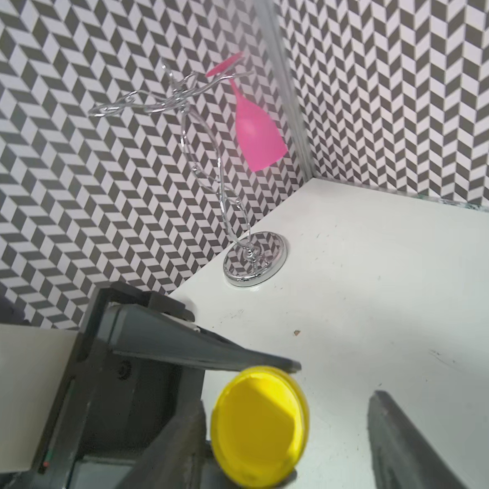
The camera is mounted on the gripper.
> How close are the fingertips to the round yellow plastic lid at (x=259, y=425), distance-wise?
0.9 cm
